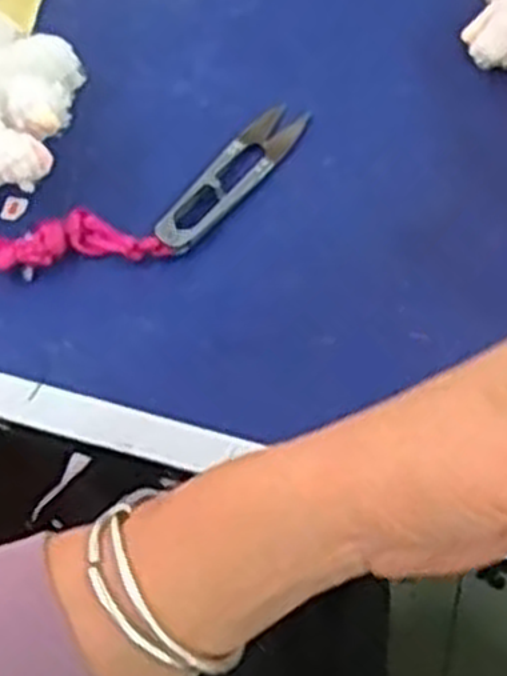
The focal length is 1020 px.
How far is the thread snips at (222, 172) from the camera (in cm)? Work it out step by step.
Opposite edges: (169, 249), (305, 114)
True size ≈ 9.1 cm
Size in the image = √((305 - 169)² + (249 - 114)²) = 192 px
Distance = focal length × true size / size in the image = 1020 × 9.1 / 192 = 48.3 cm
